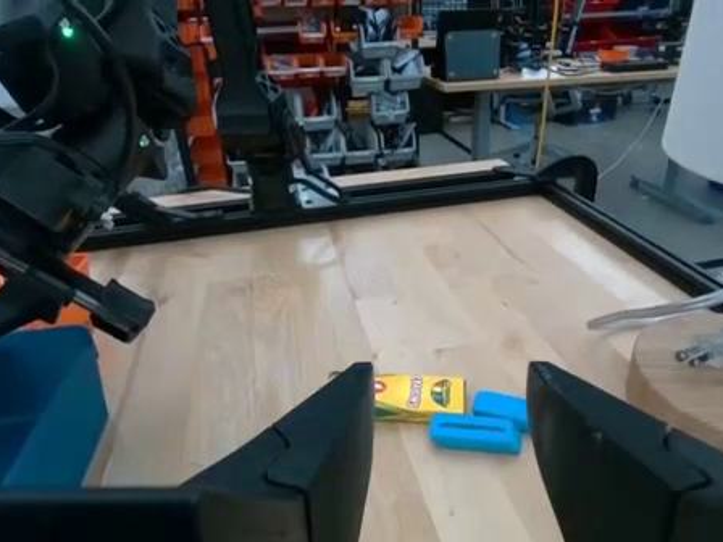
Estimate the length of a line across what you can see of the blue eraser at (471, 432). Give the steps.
Physical span ≈ 5.6 cm
Edge pixels: (429, 429), (519, 437)
Span in the image = √((519 − 429)² + (437 − 429)²) = 90 px
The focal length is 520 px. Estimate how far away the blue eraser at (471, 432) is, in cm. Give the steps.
Depth = focal length × physical span ÷ span in the image = 520 × 5.6 ÷ 90 = 32.4 cm
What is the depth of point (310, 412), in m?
0.080
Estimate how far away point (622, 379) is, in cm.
38.6
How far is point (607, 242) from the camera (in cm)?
59.3
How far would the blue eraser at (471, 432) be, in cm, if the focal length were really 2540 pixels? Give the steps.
Depth = focal length × physical span ÷ span in the image = 2540 × 5.6 ÷ 90 = 158.0 cm
